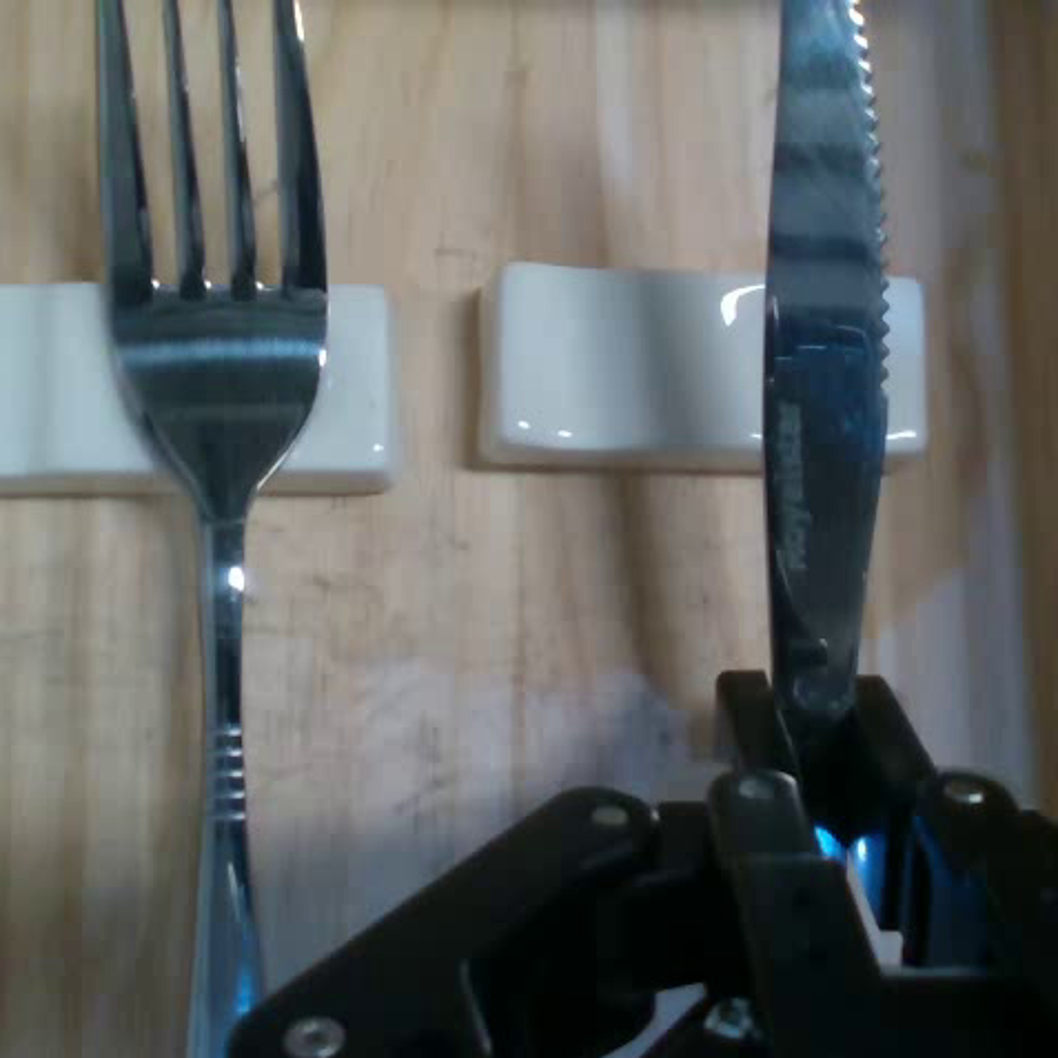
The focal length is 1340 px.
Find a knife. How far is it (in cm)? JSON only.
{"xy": [828, 378], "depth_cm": 17.3}
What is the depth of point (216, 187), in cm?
21.4
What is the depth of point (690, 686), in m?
0.234
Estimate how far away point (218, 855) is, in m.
0.205
